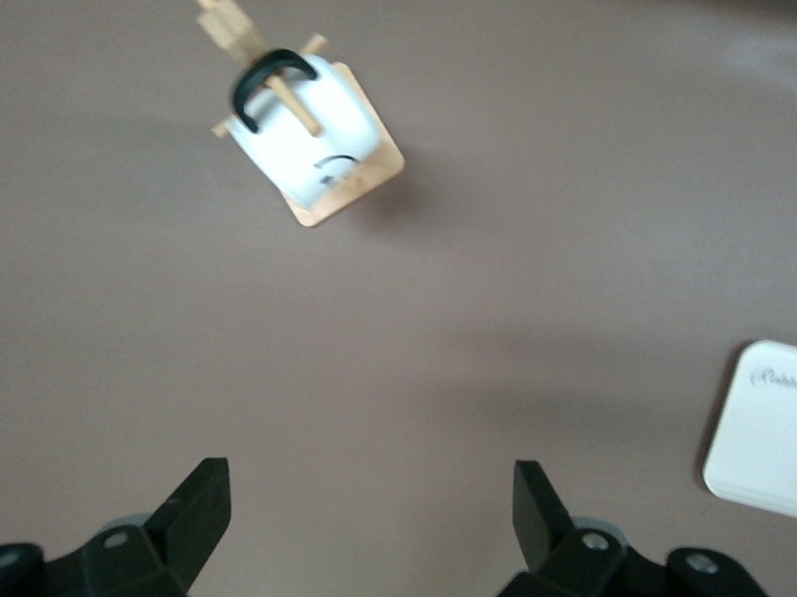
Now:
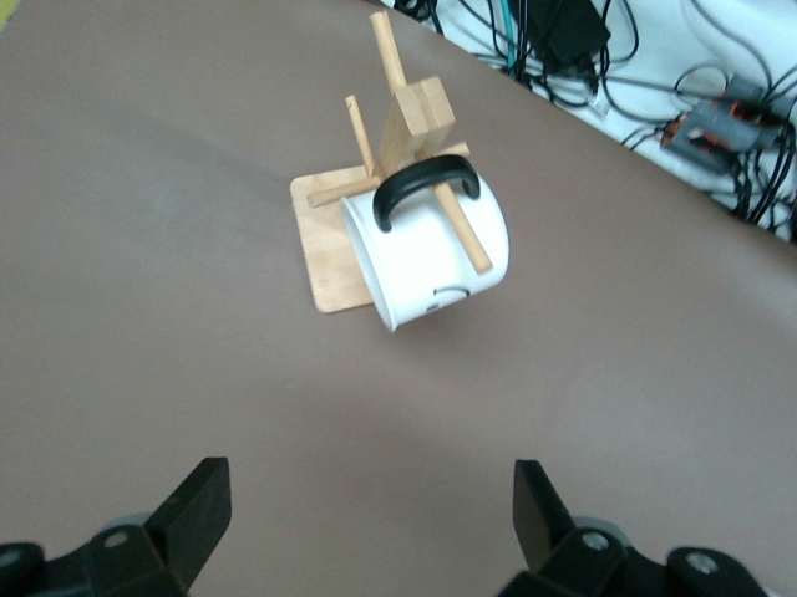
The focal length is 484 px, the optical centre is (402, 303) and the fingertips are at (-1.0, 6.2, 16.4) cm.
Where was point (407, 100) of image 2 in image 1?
[211, 22]
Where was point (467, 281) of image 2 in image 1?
[342, 148]
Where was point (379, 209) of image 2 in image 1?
[240, 117]
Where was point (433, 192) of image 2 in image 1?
[270, 87]
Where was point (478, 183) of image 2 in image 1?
[310, 65]
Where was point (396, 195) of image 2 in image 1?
[241, 101]
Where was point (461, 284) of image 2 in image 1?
[336, 152]
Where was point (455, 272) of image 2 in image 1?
[325, 145]
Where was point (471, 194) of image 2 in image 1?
[310, 77]
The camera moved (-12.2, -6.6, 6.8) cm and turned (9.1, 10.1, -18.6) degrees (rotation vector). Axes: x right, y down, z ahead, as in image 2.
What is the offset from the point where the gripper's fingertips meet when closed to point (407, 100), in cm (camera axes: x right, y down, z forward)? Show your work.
Match in image 1: (211, 22)
Lens distortion: small
Without the rotation = (211, 22) rotated by (-9.1, -10.1, 18.6) degrees = (217, 44)
Disparity in x = 217 - 407 = -190 px
Pixels from centre = 217 - 402 = -185 px
Depth = (focal length * move right - pixels from centre * move ahead) / disparity = (484 * (-12.2) - (-185) * 6.8) / (-190) = (-5904.8 - (-1258)) / (-190) = -4646.8 / (-190) = 24.5 cm
Right of the camera = (x - centre x) * depth / focal length = (407 - 402) * 24.5 / 484 = 0.3 cm
Down from the camera = (y - centre y) * depth / focal length = (100 - 303) * 24.5 / 484 = -10.3 cm
From the fingertips = (right, down, depth) - fingertips = (0.3, -10.3, 24.5) - (-1.0, 6.2, 16.4) = (1.3, -16.5, 8.1) cm
Would the fingertips close on that exact spot? no
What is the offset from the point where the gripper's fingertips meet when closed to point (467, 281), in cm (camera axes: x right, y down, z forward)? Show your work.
Match in image 1: (342, 148)
Lens distortion: small
Without the rotation = (342, 148) rotated by (-9.1, -10.1, 18.6) degrees = (299, 201)
Disparity in x = 299 - 467 = -168 px
Pixels from centre = 299 - 402 = -103 px
Depth = (focal length * move right - pixels from centre * move ahead) / disparity = (484 * (-12.2) - (-103) * 6.8) / (-168) = (-5904.8 - (-700.4)) / (-168) = -5204.4 / (-168) = 31.0 cm
Right of the camera = (x - centre x) * depth / focal length = (467 - 402) * 31.0 / 484 = 4.2 cm
Down from the camera = (y - centre y) * depth / focal length = (281 - 303) * 31.0 / 484 = -1.4 cm
From the fingertips = (right, down, depth) - fingertips = (4.2, -1.4, 31.0) - (-1.0, 6.2, 16.4) = (5.2, -7.6, 14.6) cm
Would the fingertips close on that exact spot? no
